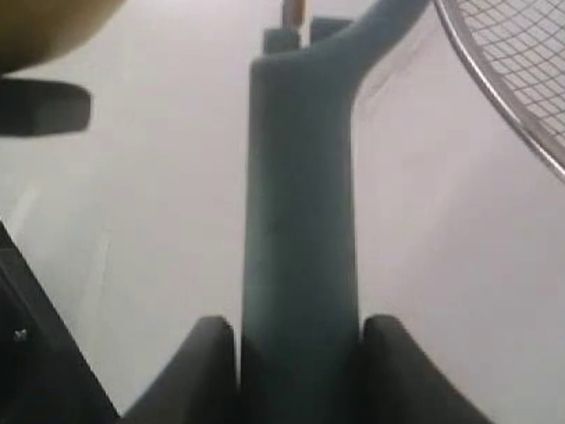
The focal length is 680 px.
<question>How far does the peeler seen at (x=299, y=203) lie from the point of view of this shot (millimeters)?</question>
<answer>around 112 millimeters</answer>
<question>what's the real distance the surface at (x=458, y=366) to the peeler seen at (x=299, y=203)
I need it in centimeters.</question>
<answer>around 17.4 centimeters</answer>
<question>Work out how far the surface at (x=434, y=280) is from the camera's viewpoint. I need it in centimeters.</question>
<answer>around 27.3 centimeters</answer>
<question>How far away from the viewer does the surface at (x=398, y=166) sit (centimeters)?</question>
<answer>around 28.9 centimeters</answer>
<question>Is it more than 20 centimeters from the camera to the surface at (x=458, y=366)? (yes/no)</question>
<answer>yes</answer>
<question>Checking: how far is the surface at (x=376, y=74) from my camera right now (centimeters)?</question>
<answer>around 30.1 centimeters</answer>
